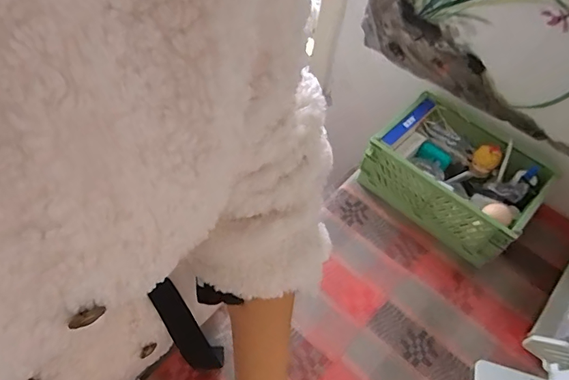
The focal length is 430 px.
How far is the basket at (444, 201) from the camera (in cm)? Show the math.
Endpoints: (373, 136), (516, 239)
True size ≈ 28.9 cm
Size in the image = sqrt((516 - 373)^2 + (239 - 136)^2) = 176 px
Depth = focal length * true size / size in the image = 430 * 28.9 / 176 = 70.6 cm
